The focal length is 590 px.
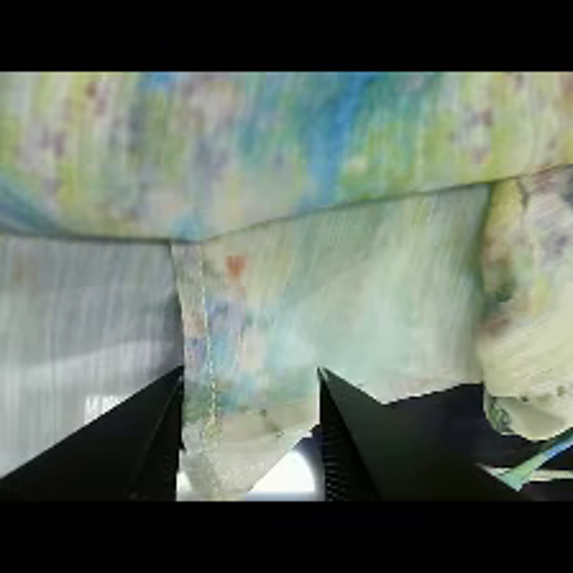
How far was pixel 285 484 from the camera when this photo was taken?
0.595 feet
